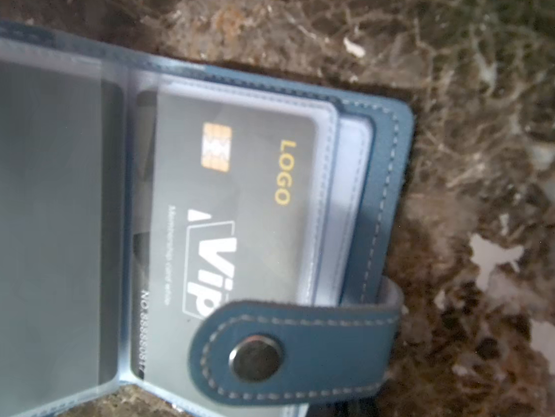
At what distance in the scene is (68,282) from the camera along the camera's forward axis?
106 mm

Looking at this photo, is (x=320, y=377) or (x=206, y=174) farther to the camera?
(x=206, y=174)

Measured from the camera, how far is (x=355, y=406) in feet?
0.248

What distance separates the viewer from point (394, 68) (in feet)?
0.250

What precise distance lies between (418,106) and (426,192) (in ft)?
0.064

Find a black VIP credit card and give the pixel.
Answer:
(248, 186)

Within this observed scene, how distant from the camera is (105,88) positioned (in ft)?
0.332

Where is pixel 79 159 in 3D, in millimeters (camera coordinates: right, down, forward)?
(-51, -12, 101)

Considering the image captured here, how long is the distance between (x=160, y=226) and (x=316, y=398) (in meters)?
0.066

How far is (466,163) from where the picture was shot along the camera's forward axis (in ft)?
0.235

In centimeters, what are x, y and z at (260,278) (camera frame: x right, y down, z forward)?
(-0.4, 1.8, 9.4)

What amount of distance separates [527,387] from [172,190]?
0.107m

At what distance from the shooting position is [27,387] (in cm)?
10.6

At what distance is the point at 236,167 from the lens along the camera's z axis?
0.304 ft

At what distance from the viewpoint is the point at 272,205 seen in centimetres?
8.9

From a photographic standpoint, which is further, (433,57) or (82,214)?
(82,214)

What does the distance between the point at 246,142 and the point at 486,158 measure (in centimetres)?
5.9
